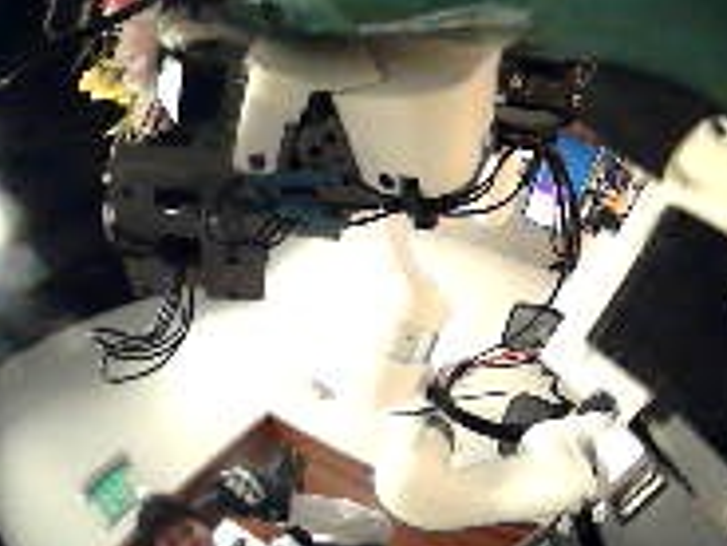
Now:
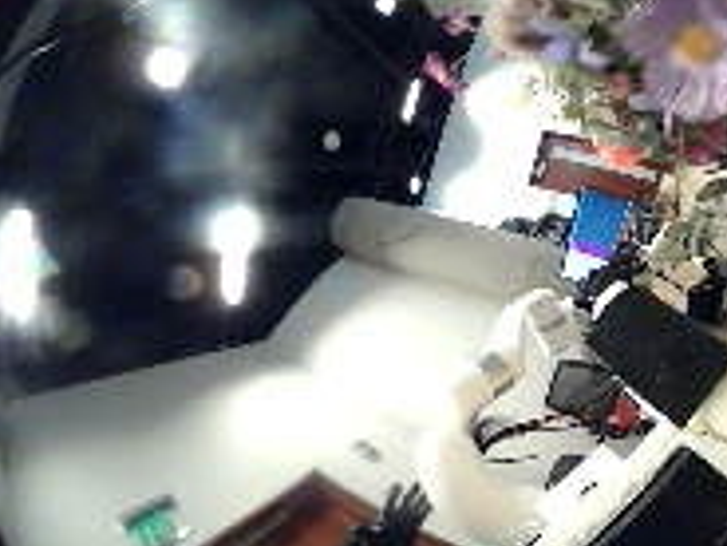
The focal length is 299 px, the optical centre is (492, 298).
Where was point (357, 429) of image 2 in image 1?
[309, 367]
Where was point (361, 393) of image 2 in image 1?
[312, 330]
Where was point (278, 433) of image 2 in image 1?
[228, 376]
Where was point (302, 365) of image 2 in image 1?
[250, 303]
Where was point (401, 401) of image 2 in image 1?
[354, 338]
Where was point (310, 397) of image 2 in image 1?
[259, 336]
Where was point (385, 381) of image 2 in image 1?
[337, 317]
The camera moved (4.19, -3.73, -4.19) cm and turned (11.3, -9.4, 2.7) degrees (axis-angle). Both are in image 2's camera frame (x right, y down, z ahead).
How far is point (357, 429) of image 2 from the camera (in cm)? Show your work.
Match in image 1: (309, 367)
Lens distortion: too large to triangulate
Depth by eye: about 181.2 cm
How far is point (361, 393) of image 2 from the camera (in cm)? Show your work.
Match in image 1: (312, 330)
Lens distortion: too large to triangulate
Depth by eye: about 207.4 cm
